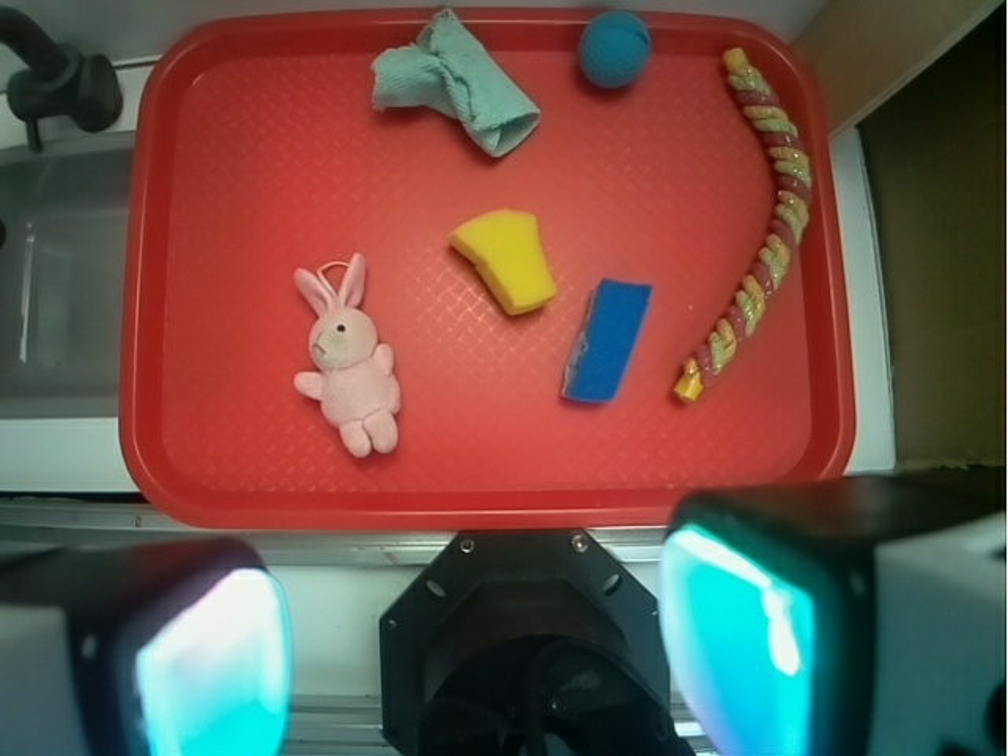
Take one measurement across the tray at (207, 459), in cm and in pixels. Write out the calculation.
True span ≈ 40.4 cm
Edge pixels: (126, 269), (841, 269)
Span in the image = 841 - 126 = 715 px
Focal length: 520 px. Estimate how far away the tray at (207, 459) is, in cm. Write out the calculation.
Depth = focal length × true span / span in the image = 520 × 40.4 / 715 = 29.4 cm
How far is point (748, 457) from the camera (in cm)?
28.9
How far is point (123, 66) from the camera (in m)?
0.307
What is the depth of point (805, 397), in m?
0.293
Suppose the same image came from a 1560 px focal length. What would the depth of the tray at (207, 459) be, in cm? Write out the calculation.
Depth = focal length × true span / span in the image = 1560 × 40.4 / 715 = 88.1 cm
